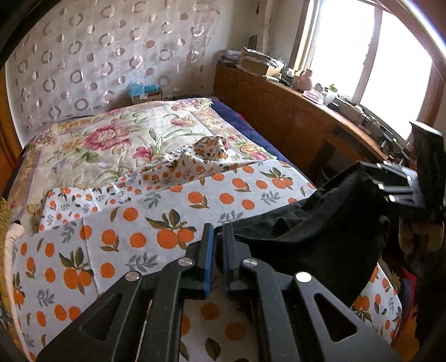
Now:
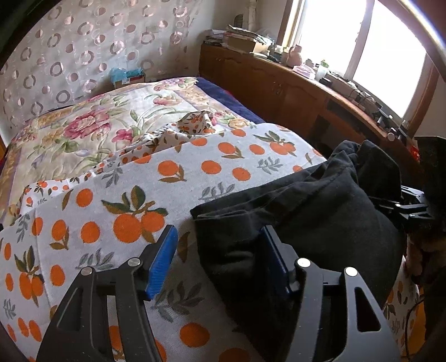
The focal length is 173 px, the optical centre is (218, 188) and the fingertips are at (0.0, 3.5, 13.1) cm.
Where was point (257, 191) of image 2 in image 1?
[258, 219]
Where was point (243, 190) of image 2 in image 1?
[248, 217]
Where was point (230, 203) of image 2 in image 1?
[239, 226]
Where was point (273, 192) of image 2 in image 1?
[270, 220]
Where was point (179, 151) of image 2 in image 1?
[203, 184]
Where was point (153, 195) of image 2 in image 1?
[185, 217]
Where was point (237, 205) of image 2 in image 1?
[244, 227]
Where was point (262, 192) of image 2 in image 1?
[262, 219]
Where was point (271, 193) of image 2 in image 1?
[268, 221]
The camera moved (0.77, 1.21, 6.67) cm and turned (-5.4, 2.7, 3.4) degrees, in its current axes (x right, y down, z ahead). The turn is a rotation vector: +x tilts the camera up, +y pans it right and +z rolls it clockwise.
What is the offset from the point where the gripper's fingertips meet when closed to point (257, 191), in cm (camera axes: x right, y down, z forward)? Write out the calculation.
In image 1: (258, 219)
Lens distortion: small
With the camera's turn undone = (258, 219) rotated by (5.4, -2.7, -3.4) degrees = (250, 200)
Disparity in y = 200 - 191 = 9 px, too small to triangulate
Depth by eye: about 14.9 cm
Right of the camera = (x - centre x) * depth / focal length = (257 - 218) * 14.9 / 173 = 3.4 cm
Down from the camera = (y - centre y) * depth / focal length = (191 - 188) * 14.9 / 173 = 0.3 cm
From the fingertips = (right, down, depth) - fingertips = (3.4, 0.3, 14.9) - (0.0, 3.5, 13.1) = (3.4, -3.2, 1.8) cm
Would the fingertips close on that exact spot? no
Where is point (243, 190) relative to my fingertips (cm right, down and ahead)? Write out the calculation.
In image 1: (248, 217)
Lens distortion: small
With the camera's turn undone = (248, 217) rotated by (5.4, -2.7, -3.4) degrees = (241, 199)
Disparity in y = 199 - 190 = 9 px, too small to triangulate
Depth by eye: about 14.8 cm
Right of the camera = (x - centre x) * depth / focal length = (243 - 218) * 14.8 / 173 = 2.1 cm
Down from the camera = (y - centre y) * depth / focal length = (190 - 188) * 14.8 / 173 = 0.2 cm
From the fingertips = (right, down, depth) - fingertips = (2.1, 0.2, 14.8) - (0.0, 3.5, 13.1) = (2.1, -3.3, 1.7) cm
Would the fingertips close on that exact spot? no
